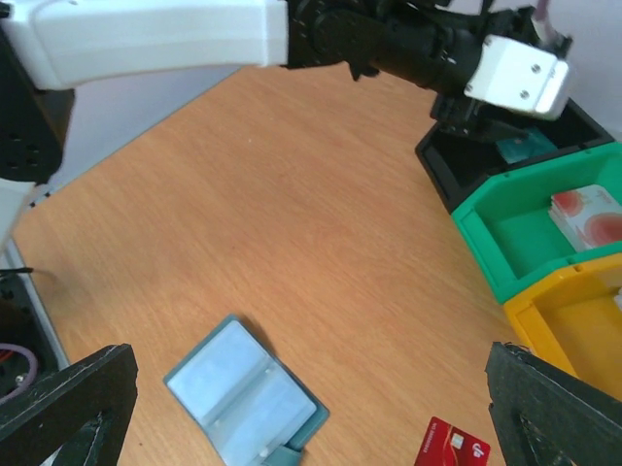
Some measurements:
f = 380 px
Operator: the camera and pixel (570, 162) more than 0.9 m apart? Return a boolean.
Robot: false
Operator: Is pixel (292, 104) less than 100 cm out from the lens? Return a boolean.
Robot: true
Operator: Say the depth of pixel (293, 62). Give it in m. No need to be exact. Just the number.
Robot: 0.30
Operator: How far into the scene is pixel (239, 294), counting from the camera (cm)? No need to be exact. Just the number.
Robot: 48
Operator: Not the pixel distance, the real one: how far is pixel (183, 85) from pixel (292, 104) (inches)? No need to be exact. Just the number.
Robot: 11
